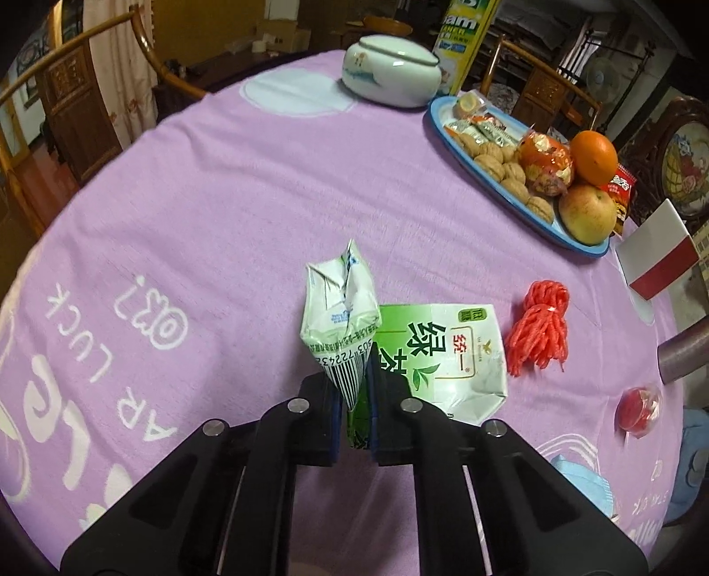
Say which is more distant from the camera: the crushed green tea carton seen at <443, 350> or the purple tablecloth seen at <222, 186>.
Answer: the purple tablecloth
How far away from the viewer does the white lidded jar seen at <390, 75> sit, in cm?
Answer: about 26.0 centimetres
Depth of the spot at <515, 175> from the viewer, in cm?
Answer: about 24.0 centimetres
Is the spot at <369, 324> less than 7 centimetres from the camera? True or false?
Answer: false
Identify whichever of the spot at <255, 199> and the spot at <525, 454> lies farther from the camera.
Answer: the spot at <255, 199>
